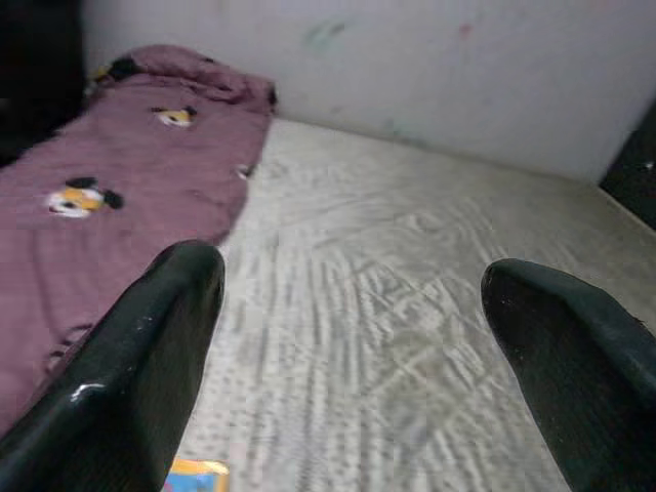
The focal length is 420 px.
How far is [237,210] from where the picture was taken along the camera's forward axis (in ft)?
2.773

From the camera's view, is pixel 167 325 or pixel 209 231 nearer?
pixel 167 325

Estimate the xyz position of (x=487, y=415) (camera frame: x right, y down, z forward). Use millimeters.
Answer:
(219, 236, 570)

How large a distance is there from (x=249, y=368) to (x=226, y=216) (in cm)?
34.6

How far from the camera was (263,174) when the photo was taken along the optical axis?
101.2 cm

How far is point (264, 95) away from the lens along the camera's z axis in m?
1.245

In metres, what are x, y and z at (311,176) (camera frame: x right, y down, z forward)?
(-0.046, -0.174, 1.067)

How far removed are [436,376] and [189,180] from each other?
0.608m

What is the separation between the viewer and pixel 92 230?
0.679 metres

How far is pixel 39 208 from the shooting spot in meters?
0.697

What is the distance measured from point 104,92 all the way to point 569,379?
1.395 meters

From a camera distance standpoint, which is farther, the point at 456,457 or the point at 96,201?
the point at 96,201

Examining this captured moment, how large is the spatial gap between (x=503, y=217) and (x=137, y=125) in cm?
97.5

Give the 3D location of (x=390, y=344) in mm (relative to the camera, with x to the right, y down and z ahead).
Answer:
(94, 155, 641)

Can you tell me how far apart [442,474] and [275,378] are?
9.14 inches

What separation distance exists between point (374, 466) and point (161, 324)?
0.482m

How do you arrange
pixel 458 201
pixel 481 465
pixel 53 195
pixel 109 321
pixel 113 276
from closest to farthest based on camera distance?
1. pixel 109 321
2. pixel 481 465
3. pixel 113 276
4. pixel 53 195
5. pixel 458 201

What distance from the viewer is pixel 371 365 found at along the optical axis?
598mm

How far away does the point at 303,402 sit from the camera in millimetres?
525

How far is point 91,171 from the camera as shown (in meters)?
0.819

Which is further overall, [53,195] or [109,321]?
[53,195]

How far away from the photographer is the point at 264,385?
53.2 cm

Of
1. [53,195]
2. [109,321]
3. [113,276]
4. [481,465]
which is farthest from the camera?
[53,195]
